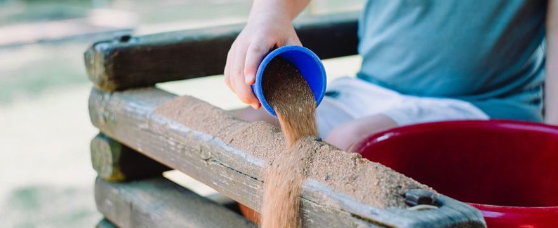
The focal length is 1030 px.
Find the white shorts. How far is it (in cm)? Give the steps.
Location: (385, 104)
Endpoints: (319, 104), (487, 115)
Size in pixels = √((487 - 319)² + (115 - 104)²) = 168 px
Physical size ≈ 20.2 cm
Depth = focal length × physical size / size in pixels = 1030 × 20.2 / 168 = 123.8 cm
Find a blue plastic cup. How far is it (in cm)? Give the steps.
Location: (304, 68)
Endpoints: (252, 85), (323, 66)
Size in pixels = √((323 - 252)² + (85 - 66)²) = 73 px
Physical size ≈ 6.8 cm
Depth = focal length × physical size / size in pixels = 1030 × 6.8 / 73 = 95.9 cm
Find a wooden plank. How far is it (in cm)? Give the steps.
Location: (200, 52)
Endpoints: (86, 67), (356, 29)
Size in pixels = √((356 - 86)² + (67 - 29)²) = 273 px
Physical size ≈ 34.2 cm
Depth = focal length × physical size / size in pixels = 1030 × 34.2 / 273 = 129.0 cm
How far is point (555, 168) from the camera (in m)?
1.04
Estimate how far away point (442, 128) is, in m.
1.07
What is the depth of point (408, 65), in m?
1.26
